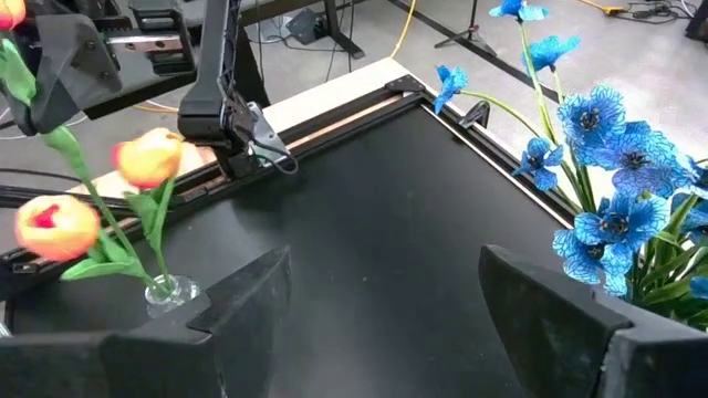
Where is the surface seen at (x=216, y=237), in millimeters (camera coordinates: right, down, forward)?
(-221, 57, 547)

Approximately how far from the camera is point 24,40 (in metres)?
0.232

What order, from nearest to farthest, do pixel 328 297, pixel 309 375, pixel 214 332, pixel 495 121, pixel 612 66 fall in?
1. pixel 214 332
2. pixel 309 375
3. pixel 328 297
4. pixel 495 121
5. pixel 612 66

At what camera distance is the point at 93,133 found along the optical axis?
2.062 m

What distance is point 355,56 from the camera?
2.365 meters

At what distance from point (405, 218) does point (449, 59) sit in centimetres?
202.8

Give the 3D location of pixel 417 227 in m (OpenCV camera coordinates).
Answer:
(0.083, 0.040, 0.528)

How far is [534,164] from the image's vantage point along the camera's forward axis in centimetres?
23.5

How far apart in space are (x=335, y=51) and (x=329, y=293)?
7.445ft

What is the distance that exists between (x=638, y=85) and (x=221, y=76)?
2374 millimetres

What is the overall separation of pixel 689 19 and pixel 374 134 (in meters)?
2.951

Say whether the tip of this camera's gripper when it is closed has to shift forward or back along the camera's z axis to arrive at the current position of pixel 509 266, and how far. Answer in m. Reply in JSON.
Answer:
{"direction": "back", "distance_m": 0.020}

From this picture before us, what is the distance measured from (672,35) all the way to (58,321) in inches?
127.63

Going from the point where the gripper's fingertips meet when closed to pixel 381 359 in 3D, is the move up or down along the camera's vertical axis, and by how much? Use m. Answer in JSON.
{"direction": "down", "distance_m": 0.168}

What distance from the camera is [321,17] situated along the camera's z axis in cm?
255.6

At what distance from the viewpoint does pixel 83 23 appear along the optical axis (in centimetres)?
23.5

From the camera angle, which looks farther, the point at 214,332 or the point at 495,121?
the point at 495,121

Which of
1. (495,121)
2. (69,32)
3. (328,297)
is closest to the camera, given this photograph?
(69,32)

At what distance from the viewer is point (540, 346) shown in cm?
7.8

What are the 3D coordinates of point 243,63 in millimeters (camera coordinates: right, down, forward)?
(-272, -315, 828)

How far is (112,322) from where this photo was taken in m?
0.474

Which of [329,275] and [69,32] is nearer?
[69,32]

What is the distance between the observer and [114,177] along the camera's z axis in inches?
25.28

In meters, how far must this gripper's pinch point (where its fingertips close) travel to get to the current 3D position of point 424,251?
0.404

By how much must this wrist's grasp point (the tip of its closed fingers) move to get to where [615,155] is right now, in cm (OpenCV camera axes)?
(11.3, -4.0, 6.4)

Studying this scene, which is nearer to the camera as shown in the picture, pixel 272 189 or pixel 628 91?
pixel 272 189

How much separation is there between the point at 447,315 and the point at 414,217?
0.506 feet
